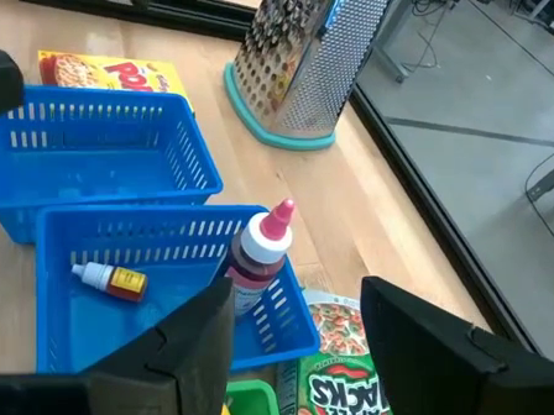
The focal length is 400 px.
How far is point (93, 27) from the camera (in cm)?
45.7
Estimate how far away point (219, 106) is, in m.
0.449
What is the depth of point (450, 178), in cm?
221.3
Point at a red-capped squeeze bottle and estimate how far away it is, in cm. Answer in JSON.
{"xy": [251, 264], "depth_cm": 22.4}
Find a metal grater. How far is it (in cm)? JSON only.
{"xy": [301, 56], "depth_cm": 38.4}
